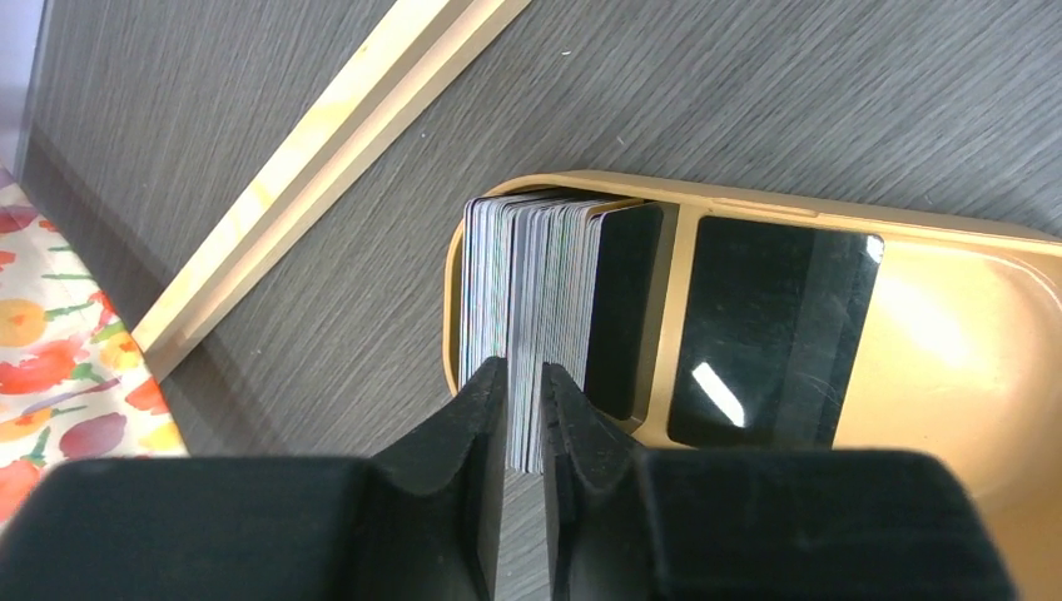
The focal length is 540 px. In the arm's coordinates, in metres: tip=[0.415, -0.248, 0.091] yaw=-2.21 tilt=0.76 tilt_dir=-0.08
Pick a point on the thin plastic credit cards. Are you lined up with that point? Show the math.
Thin plastic credit cards: at (537, 288)
Spot straight below the gripper: (536, 358)
Offset right in the image ≈ 0.000 m
Offset up in the image ≈ 0.021 m
Image right, in the arm's axes = (cos(yaw), sin(yaw)) = (cos(-2.21), sin(-2.21)) = (-0.597, -0.803)
Image up, in the arm's axes = (-sin(yaw), cos(yaw)) = (0.803, -0.597)
Move = offset right * image right + offset up * image up = 0.000 * (-0.597, -0.803) + 0.021 * (0.803, -0.597) = (0.017, -0.013) m
Goal = tip + move = (0.415, -0.248) + (0.017, -0.013) = (0.432, -0.261) m
Distance to move = sqrt(0.017^2 + (-0.013)^2) = 0.021 m
Lined up (within 0.02 m)? 0.021 >= 0.02, so no
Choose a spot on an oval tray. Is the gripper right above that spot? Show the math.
Oval tray: at (951, 312)
Spot straight below the gripper: (536, 358)
Offset right in the image ≈ 0.108 m
Offset up in the image ≈ 0.013 m
Image right, in the arm's axes = (cos(yaw), sin(yaw)) = (cos(-2.21), sin(-2.21)) = (-0.597, -0.803)
Image up, in the arm's axes = (-sin(yaw), cos(yaw)) = (0.803, -0.597)
Move = offset right * image right + offset up * image up = 0.108 * (-0.597, -0.803) + 0.013 * (0.803, -0.597) = (-0.054, -0.094) m
Goal = tip + move = (0.415, -0.248) + (-0.054, -0.094) = (0.361, -0.342) m
Distance to move = sqrt((-0.054)^2 + (-0.094)^2) = 0.108 m
Lined up (within 0.02 m)? 0.108 >= 0.02, so no
